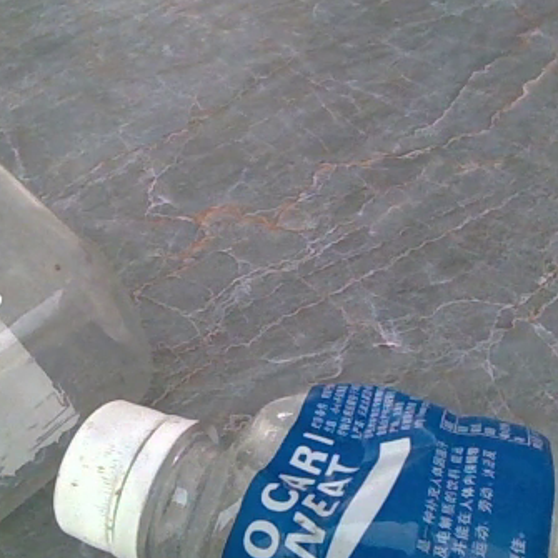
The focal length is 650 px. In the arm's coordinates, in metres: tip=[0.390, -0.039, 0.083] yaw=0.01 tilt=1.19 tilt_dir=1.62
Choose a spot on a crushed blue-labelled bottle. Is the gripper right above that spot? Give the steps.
Crushed blue-labelled bottle: at (382, 545)
Where the gripper would land: (297, 542)
Error right in the picture ≈ 0.013 m
Error up in the picture ≈ -0.001 m
Picture right, in the arm's axes = (cos(yaw), sin(yaw)) = (cos(0.01), sin(0.01)) = (1.000, 0.010)
Picture up, in the arm's axes = (-sin(yaw), cos(yaw)) = (-0.010, 1.000)
Move = error right × picture right + error up × picture up = 0.013 × (1.000, 0.010) + (-0.001) × (-0.010, 1.000) = (0.013, -0.001) m
New position = tip + move = (0.390, -0.039) + (0.013, -0.001) = (0.403, -0.040) m
Distance to move = √(0.013² + (-0.001)²) = 0.013 m
Lined up (within 0.02 m)? 0.013 < 0.02, so yes
